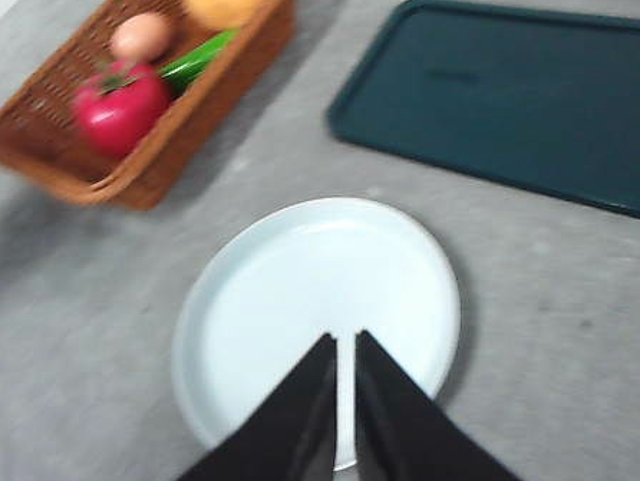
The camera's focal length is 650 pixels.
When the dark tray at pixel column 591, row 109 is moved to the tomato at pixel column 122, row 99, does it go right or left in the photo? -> left
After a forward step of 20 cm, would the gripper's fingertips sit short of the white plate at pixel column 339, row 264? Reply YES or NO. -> YES
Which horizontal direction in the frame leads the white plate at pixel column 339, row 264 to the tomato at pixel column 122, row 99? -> left
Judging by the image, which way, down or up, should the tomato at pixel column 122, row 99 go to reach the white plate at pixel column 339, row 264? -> down
